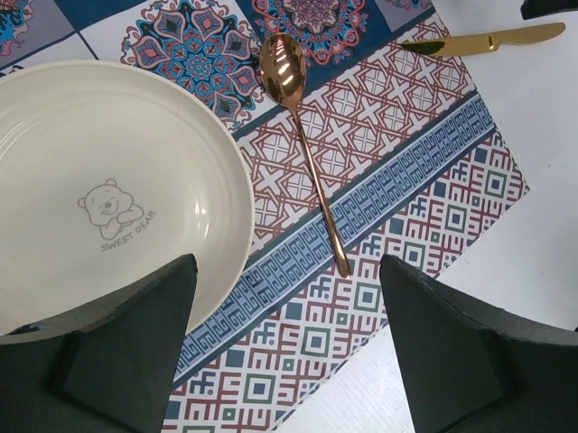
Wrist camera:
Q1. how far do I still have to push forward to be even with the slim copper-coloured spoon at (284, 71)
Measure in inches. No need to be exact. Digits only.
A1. 7

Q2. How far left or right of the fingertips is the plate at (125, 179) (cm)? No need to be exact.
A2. left: 12

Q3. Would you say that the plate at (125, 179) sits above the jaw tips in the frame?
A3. yes

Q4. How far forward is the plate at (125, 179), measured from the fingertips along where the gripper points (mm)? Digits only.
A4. 108

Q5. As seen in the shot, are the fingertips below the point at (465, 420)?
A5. no

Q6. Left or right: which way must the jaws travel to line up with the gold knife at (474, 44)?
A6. right

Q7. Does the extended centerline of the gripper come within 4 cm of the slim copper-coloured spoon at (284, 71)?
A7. yes

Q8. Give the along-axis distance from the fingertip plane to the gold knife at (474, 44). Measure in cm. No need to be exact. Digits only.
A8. 28

